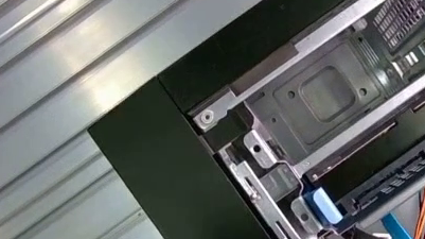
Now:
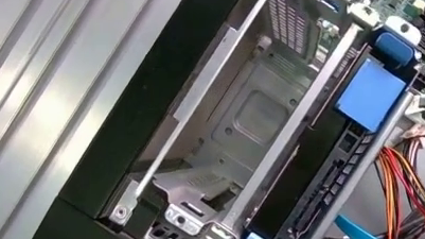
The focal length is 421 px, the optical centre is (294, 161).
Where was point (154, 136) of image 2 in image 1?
[270, 57]
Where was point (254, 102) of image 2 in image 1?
[325, 78]
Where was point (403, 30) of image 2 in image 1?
out of view
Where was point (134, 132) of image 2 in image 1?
[254, 45]
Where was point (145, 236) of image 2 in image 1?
[221, 149]
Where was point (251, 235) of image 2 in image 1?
[319, 190]
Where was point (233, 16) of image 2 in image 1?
out of view
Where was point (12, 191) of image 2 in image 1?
[62, 70]
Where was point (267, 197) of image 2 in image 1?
[345, 160]
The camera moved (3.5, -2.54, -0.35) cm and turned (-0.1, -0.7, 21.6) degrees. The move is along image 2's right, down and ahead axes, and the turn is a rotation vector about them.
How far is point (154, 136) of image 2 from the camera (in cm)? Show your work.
Same point in image 1: (270, 57)
Lens distortion: small
Without the rotation = (270, 57) rotated by (0.1, 0.7, -21.6) degrees = (238, 72)
Disparity in x = 238 - 154 = 84 px
Pixels from centre = 238 - 294 = -56 px
Depth = (focal length × move right - pixels from centre × move ahead) / disparity = (421 × 3.5 - (-56) × (-0.35)) / 84 = (1473.5 - 19.6) / 84 = 1453.9 / 84 = 17.3 cm
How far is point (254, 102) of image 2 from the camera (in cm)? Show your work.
Same point in image 1: (325, 78)
Lens distortion: small
Without the rotation = (325, 78) rotated by (0.1, 0.7, -21.6) degrees = (297, 71)
Disparity in x = 297 - 254 = 43 px
Pixels from centre = 297 - 294 = 3 px
Depth = (focal length × move right - pixels from centre × move ahead) / disparity = (421 × 3.5 - 3 × (-0.35)) / 43 = (1473.5 - (-1.05)) / 43 = 1474.55 / 43 = 34.3 cm
